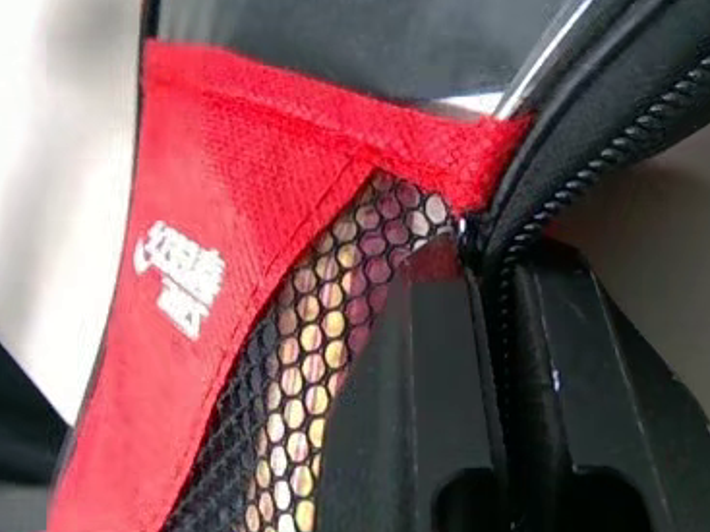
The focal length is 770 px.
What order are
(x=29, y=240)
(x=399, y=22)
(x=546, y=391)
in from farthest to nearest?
(x=29, y=240), (x=399, y=22), (x=546, y=391)

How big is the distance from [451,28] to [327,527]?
5.9cm

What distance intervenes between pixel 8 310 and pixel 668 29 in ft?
1.012

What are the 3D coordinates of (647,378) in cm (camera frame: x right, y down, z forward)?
(2.6, 1.0, 6.8)

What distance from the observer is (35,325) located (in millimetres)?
300

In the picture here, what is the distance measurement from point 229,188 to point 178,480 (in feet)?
0.160

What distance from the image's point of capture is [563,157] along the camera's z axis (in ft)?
0.243

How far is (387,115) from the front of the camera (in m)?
0.095

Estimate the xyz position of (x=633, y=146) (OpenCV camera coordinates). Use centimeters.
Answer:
(2.7, -1.1, 7.1)

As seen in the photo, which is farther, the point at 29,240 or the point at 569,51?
the point at 29,240

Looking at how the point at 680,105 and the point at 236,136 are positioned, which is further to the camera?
the point at 236,136

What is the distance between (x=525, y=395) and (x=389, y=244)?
0.030m

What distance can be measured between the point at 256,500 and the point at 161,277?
4.3 centimetres

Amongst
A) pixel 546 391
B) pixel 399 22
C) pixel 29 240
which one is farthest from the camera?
pixel 29 240

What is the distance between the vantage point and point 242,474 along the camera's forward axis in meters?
0.119

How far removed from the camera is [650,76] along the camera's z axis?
67mm

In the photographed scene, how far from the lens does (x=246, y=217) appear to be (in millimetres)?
116

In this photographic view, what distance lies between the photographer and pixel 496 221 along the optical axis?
0.081 meters

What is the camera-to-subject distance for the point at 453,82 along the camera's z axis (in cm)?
9.1

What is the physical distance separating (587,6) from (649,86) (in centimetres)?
1.1

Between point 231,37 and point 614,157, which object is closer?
point 614,157

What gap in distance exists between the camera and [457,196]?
8.3 centimetres

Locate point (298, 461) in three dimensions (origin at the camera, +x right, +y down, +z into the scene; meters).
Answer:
(-0.008, 0.027, 0.111)
